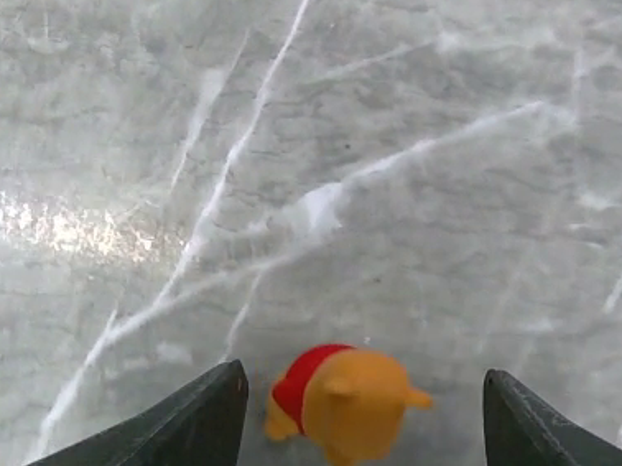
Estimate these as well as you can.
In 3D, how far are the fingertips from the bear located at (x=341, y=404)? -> 1.5 centimetres
